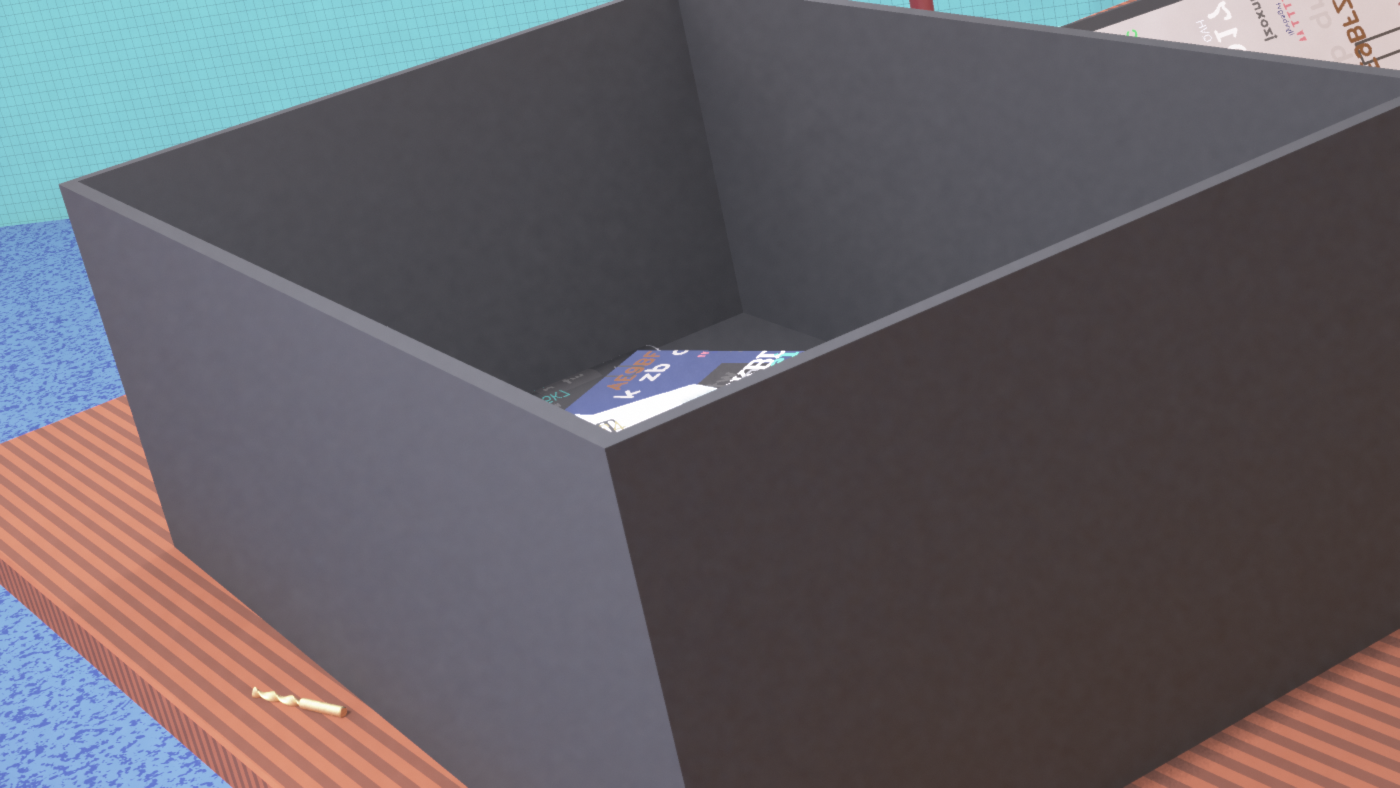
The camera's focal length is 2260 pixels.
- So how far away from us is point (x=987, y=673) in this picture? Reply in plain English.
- The distance between the camera and point (x=987, y=673) comes out to 82.8 cm.
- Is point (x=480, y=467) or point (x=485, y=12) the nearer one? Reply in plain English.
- Checking point (x=480, y=467) against point (x=485, y=12), the one with less depth is point (x=480, y=467).
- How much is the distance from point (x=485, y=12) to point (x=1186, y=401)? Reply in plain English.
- A straight line from point (x=485, y=12) to point (x=1186, y=401) would be 354.9 cm long.
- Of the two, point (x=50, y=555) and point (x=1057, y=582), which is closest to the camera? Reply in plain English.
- Between point (x=50, y=555) and point (x=1057, y=582), the lens is nearest to point (x=1057, y=582).
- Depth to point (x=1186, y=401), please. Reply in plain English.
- The estimated depth of point (x=1186, y=401) from the camera is 85.1 cm.
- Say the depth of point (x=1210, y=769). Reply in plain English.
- In camera coordinates, point (x=1210, y=769) has a depth of 87.8 cm.
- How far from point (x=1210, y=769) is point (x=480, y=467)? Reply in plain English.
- A string stretched from point (x=480, y=467) to point (x=1210, y=769) would measure 30.7 cm.
